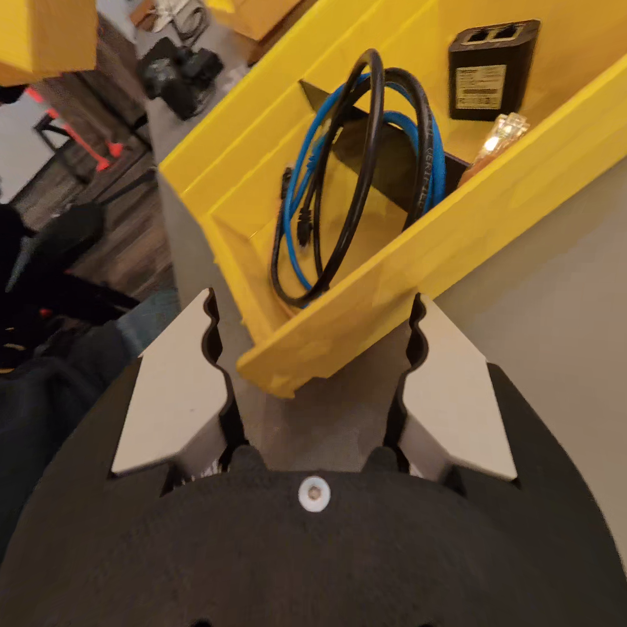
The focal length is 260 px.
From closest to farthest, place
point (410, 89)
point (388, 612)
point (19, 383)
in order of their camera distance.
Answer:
point (388, 612)
point (410, 89)
point (19, 383)

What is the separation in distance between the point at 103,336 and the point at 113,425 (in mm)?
312

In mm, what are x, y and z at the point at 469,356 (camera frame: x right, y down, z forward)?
(52, 14, 87)

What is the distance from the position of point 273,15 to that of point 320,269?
57.3 centimetres

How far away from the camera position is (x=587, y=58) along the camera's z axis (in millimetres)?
170

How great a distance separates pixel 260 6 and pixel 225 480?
0.708 m

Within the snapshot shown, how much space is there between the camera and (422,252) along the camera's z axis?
118 mm

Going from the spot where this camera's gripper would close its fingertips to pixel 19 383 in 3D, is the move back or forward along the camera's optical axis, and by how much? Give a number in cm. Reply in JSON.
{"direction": "forward", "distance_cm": 7.8}

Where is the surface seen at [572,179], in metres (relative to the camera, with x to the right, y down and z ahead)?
(0.133, -0.069, 0.136)

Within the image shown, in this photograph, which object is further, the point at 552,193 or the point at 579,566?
the point at 552,193

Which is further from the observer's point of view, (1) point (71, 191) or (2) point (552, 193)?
(1) point (71, 191)

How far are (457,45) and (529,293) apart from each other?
18.3 cm

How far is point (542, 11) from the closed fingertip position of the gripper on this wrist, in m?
0.239

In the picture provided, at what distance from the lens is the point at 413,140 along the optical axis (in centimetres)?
14.3

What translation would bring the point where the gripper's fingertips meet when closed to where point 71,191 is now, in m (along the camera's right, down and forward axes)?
(-2.623, -1.308, 2.701)

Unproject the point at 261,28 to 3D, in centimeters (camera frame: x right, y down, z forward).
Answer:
(-9.7, -52.5, 48.4)

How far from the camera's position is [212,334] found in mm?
99

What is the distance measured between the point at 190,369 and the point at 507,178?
0.140 m

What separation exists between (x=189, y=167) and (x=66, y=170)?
14.237 feet

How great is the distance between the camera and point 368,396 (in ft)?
0.597

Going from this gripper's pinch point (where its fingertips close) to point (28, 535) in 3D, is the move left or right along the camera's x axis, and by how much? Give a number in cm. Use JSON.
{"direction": "left", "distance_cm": 5.1}

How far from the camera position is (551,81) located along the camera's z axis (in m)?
0.191

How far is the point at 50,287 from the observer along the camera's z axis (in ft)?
1.193

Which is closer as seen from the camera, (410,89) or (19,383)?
(410,89)

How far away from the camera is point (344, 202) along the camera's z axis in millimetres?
245

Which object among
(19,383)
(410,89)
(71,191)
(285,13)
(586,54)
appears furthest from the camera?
(71,191)

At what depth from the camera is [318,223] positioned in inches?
8.98
